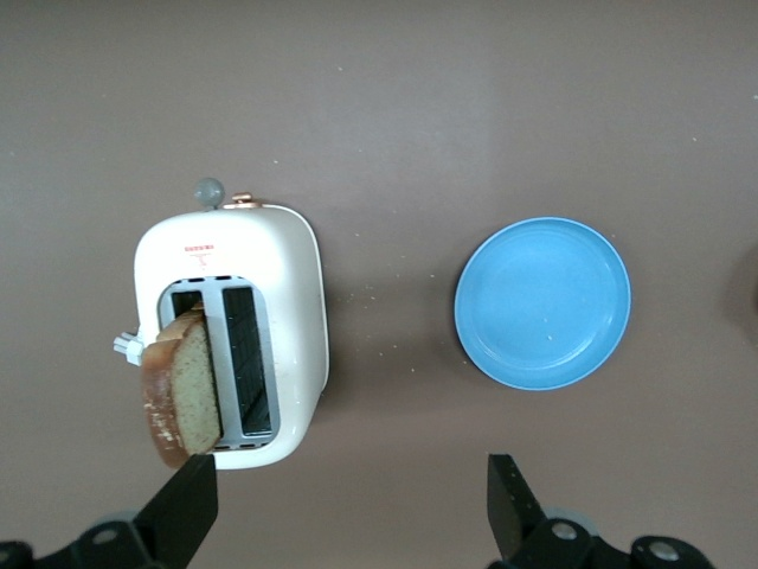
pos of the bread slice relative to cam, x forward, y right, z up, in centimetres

32.5, -14.6, -5.6

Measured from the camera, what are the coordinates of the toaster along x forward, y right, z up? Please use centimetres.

36.0, -11.1, 2.5

